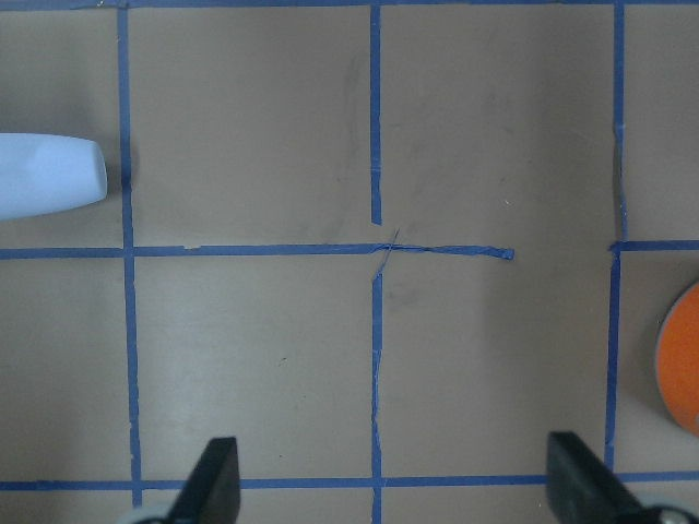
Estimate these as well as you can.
[request] What's the camera depth reading for the point at [634, 505] (centimetres)?
[reply] 11.1 cm
[request] What's the camera depth reading for the point at [490, 326] (centimetres)?
[reply] 50.9 cm
[request] What's the camera depth reading for the point at [121, 90] (centimetres)?
[reply] 48.7 cm
[request] What's the camera depth reading for the point at [518, 225] (centimetres)?
[reply] 50.2 cm
[request] What's the camera depth reading for the point at [73, 218] (centimetres)?
[reply] 49.6 cm
[request] What's the camera depth reading for the point at [272, 155] (centimetres)?
[reply] 49.3 cm
[request] I want to know how far the point at [518, 225] is from the point at [121, 90]. In centimetres, please.
[reply] 40.7 cm
